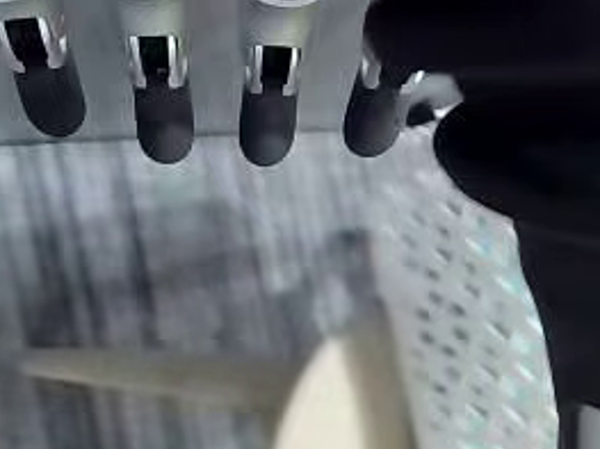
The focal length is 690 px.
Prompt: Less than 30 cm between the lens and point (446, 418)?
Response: yes

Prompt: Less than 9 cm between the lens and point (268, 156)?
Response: no

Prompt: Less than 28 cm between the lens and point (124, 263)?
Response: no

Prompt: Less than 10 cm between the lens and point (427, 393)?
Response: no

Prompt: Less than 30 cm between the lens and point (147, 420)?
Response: no

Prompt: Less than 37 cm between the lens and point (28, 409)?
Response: no

